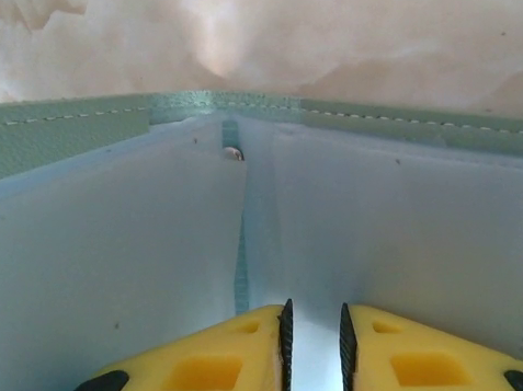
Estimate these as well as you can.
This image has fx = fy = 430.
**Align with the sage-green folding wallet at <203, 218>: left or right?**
left

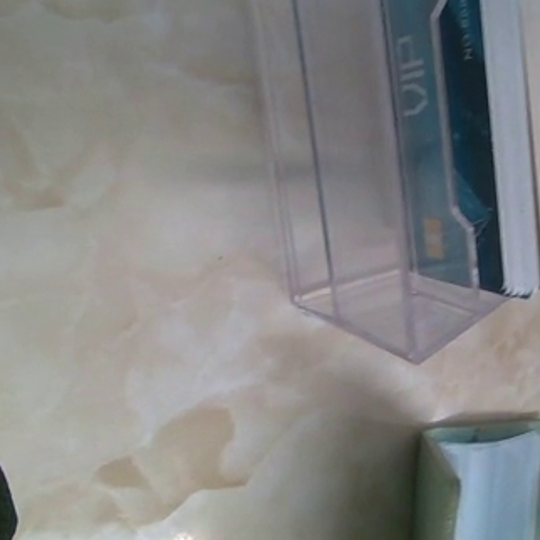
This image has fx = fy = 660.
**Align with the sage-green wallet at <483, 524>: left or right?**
right

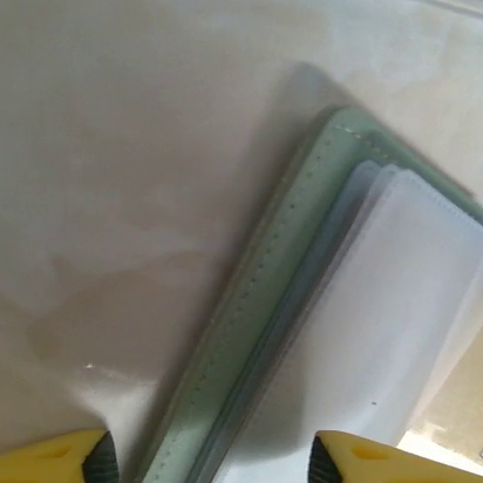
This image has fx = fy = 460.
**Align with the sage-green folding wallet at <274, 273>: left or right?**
right

